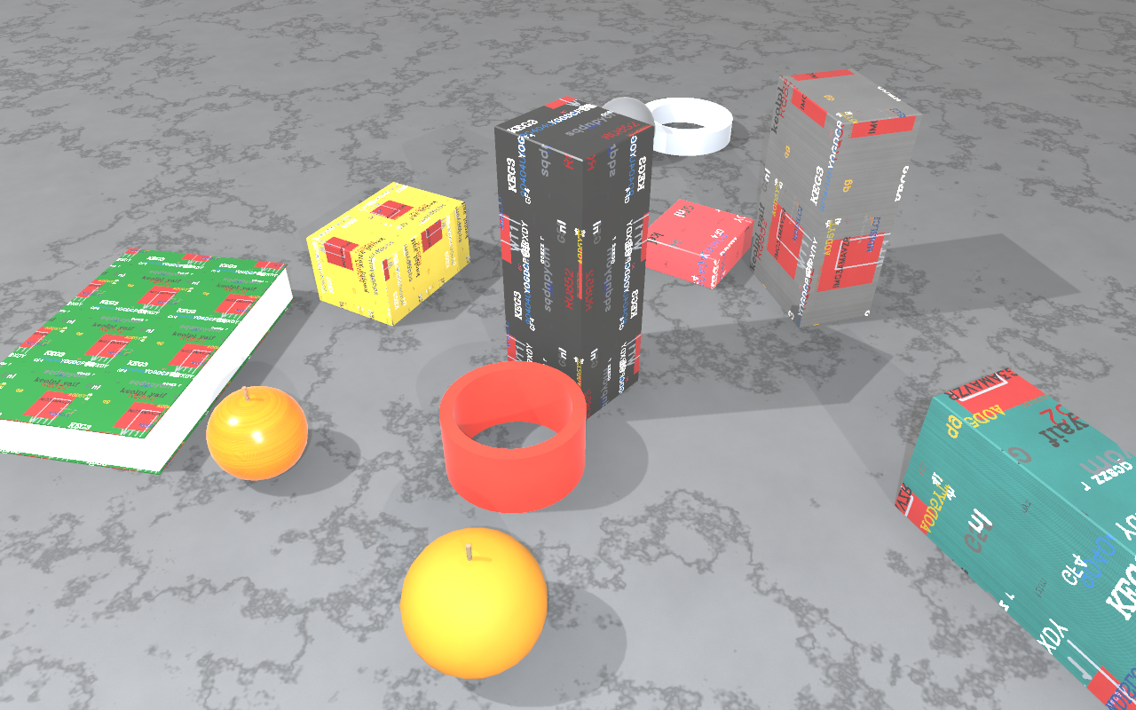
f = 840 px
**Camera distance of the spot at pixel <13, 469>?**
About 22.1 inches from the camera.

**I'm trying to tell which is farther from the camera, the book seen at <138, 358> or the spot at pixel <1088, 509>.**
the book seen at <138, 358>

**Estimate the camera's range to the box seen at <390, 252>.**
About 25.9 inches.

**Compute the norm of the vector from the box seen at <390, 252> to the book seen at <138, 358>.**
Best guess: 7.7 inches.

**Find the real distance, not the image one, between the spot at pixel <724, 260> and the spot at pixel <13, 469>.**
About 21.8 inches, straight-line.

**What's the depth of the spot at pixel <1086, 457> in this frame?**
Estimated at 17.3 inches.

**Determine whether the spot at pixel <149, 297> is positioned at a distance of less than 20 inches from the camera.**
nope

